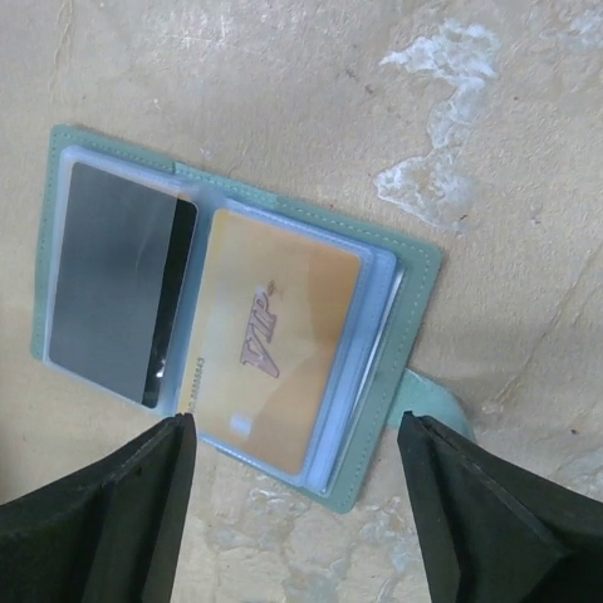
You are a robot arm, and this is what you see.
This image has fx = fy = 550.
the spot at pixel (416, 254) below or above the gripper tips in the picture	above
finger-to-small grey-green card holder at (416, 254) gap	7.1 centimeters
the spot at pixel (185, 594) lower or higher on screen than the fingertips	lower
